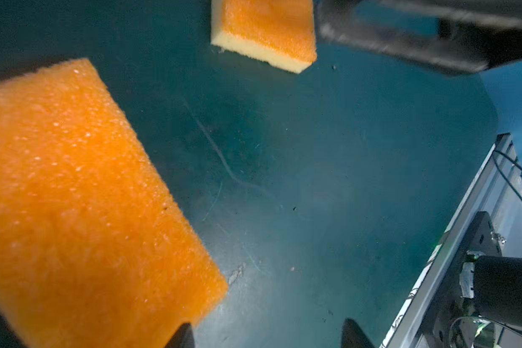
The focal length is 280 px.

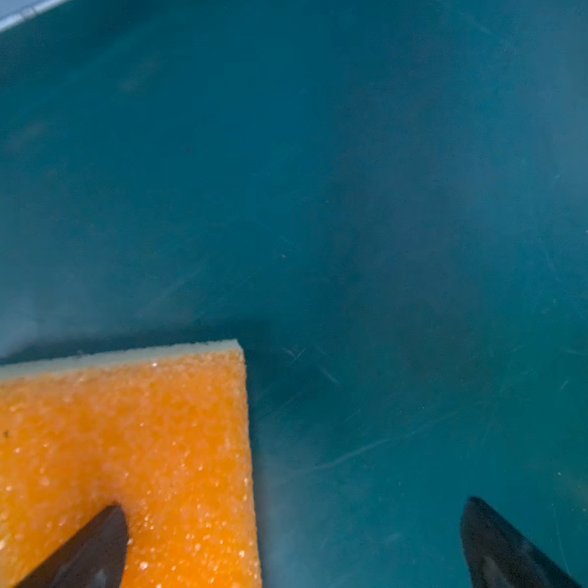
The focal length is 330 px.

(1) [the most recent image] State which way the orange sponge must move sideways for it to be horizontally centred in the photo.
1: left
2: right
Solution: 2
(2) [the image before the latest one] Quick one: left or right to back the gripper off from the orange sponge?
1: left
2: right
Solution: 2
